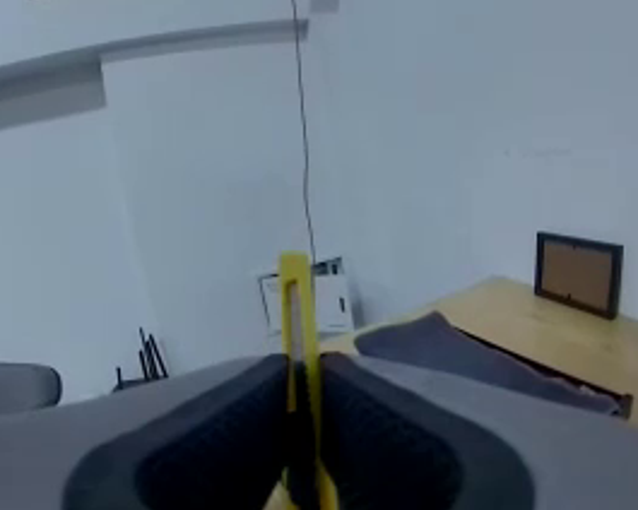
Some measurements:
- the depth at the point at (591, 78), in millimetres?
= 399
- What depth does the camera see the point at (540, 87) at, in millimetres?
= 482
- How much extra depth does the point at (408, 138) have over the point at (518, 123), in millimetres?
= 305
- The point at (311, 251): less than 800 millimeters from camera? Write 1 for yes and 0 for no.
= 0
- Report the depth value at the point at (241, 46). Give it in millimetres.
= 983
